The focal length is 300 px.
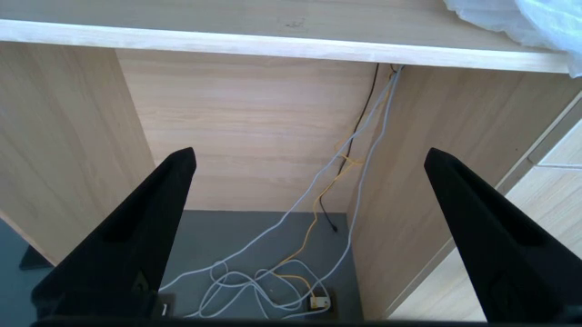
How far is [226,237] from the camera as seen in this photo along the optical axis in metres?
1.206

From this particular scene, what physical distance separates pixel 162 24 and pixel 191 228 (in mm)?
1073

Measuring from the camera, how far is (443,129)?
62.4 cm

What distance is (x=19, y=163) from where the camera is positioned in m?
0.499

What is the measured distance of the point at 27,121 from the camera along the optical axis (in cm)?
51.1

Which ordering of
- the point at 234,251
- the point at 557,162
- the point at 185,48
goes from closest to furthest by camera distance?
the point at 185,48
the point at 557,162
the point at 234,251

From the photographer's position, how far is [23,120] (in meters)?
0.502

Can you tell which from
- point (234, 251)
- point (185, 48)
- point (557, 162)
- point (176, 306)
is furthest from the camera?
point (234, 251)

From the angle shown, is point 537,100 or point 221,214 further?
point 221,214

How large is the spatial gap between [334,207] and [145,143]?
29.54 inches

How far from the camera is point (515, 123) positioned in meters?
0.445

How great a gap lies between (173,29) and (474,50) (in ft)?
0.825

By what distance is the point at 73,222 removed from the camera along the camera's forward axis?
64.1cm

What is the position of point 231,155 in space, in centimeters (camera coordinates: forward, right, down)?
(104.8, -21.9, -4.5)

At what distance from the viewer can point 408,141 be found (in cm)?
76.4

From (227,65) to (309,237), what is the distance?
2.378ft

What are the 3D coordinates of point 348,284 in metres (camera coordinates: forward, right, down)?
(1.123, 0.192, 0.421)

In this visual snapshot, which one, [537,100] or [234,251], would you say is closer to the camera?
[537,100]

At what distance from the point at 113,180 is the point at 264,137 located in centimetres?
44.4

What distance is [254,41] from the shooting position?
252 mm

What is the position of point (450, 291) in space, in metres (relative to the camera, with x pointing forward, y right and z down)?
(0.731, 0.363, 0.288)

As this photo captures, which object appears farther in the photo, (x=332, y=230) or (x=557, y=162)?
(x=332, y=230)

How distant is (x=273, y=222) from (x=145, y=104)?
0.652 metres
